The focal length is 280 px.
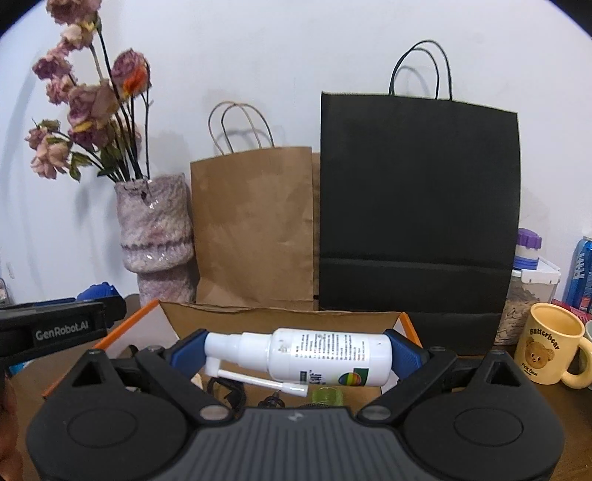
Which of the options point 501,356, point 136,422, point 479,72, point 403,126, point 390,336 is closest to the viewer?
point 136,422

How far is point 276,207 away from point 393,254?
16.8 centimetres

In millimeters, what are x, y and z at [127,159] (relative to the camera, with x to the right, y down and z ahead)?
(-282, -179, 368)

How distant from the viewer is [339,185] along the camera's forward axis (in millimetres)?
301

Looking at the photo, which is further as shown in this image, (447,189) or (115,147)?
(115,147)

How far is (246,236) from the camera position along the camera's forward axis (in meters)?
0.391

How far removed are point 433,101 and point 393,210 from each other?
14.3 centimetres

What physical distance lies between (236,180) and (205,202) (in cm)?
7.1

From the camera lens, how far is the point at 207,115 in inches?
16.18

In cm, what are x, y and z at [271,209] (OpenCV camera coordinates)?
(-3.6, -7.9, 37.4)

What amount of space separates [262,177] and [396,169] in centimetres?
18.3

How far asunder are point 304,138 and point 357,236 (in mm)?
191

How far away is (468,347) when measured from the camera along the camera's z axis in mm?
314

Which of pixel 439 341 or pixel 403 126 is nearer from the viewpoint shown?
pixel 403 126

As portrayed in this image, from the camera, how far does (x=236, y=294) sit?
0.421 metres

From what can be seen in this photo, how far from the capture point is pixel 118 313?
15.6 cm

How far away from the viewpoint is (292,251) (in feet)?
1.247

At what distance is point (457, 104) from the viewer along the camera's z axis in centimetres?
23.8

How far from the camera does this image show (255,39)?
0.346 meters

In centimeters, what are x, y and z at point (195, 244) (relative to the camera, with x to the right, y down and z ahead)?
(-17.1, -3.8, 44.1)

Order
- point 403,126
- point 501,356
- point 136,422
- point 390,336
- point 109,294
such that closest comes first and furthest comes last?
point 136,422, point 501,356, point 390,336, point 109,294, point 403,126

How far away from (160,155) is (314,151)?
0.299 metres

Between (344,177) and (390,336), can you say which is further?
(344,177)
